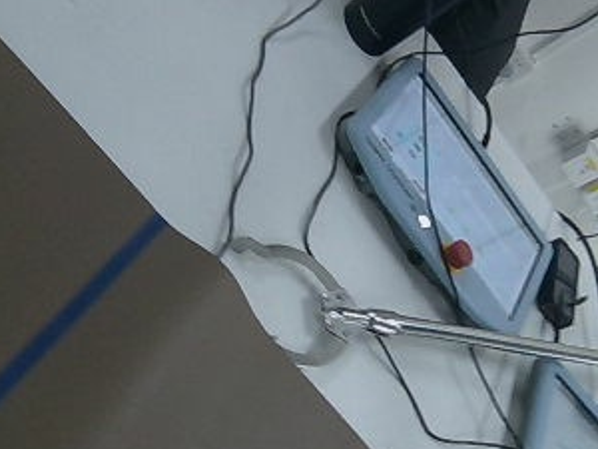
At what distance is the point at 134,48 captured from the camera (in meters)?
0.778

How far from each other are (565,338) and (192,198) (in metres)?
0.571

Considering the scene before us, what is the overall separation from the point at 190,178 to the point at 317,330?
0.164 m

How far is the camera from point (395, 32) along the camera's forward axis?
1023mm

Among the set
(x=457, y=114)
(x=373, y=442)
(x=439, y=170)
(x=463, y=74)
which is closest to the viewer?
(x=373, y=442)

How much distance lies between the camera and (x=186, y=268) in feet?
1.841

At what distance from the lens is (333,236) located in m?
0.862

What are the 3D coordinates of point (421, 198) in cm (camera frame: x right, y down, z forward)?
(12.5, -2.6, 94.2)

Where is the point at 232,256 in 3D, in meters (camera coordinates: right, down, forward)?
(-0.053, 0.026, 0.756)

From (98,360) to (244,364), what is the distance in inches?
4.02

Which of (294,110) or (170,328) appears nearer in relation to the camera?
(170,328)

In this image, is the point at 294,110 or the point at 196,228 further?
the point at 294,110

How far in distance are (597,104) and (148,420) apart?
216.4cm

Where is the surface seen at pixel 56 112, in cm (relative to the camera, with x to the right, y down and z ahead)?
(-13.6, -6.2, 54.6)

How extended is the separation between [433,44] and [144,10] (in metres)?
0.467

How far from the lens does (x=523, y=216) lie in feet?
3.568

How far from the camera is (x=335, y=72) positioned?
3.229ft

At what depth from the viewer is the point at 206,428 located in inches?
20.55

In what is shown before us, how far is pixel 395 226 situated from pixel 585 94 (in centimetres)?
167.6

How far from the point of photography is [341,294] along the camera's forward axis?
81.6 centimetres

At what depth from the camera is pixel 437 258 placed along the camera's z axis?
0.917m

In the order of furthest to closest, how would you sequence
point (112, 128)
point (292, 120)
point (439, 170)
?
point (439, 170)
point (292, 120)
point (112, 128)
